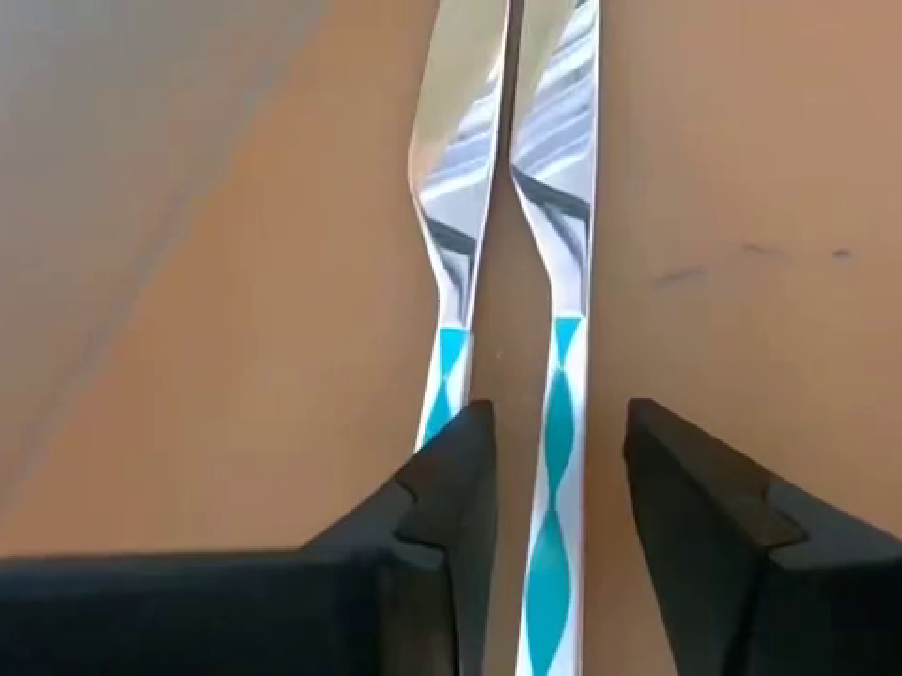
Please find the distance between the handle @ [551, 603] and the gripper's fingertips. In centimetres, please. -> 3.2 centimetres
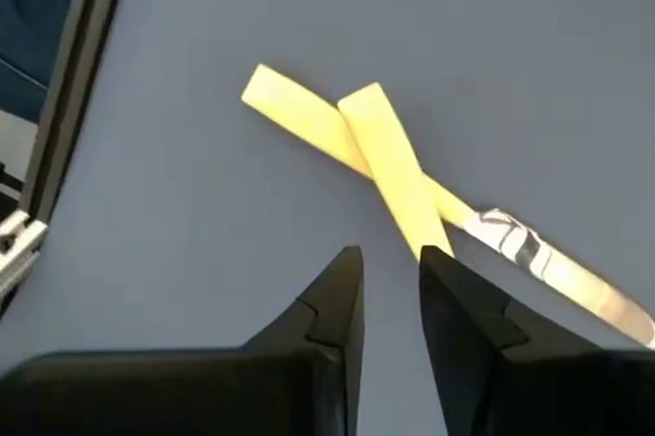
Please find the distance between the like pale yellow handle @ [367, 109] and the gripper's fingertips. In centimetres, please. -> 7.9 centimetres
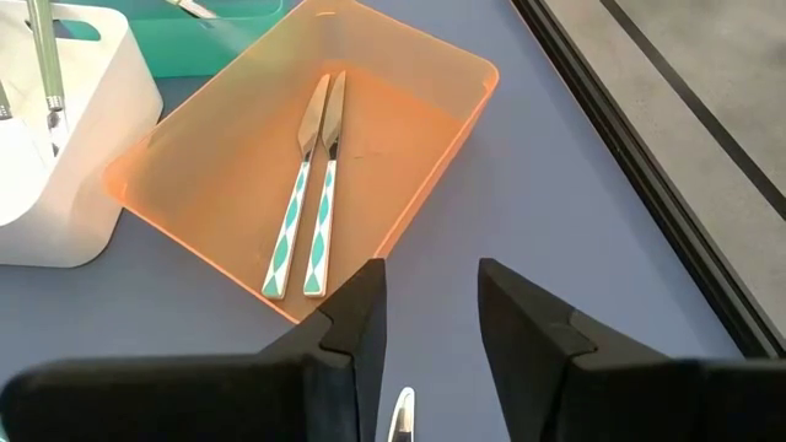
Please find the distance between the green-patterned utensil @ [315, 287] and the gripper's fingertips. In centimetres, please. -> 19.2 centimetres
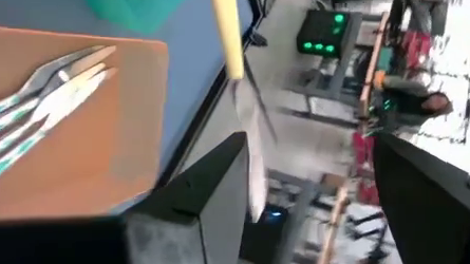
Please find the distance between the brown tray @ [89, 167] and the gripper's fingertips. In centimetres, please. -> 39.0 centimetres
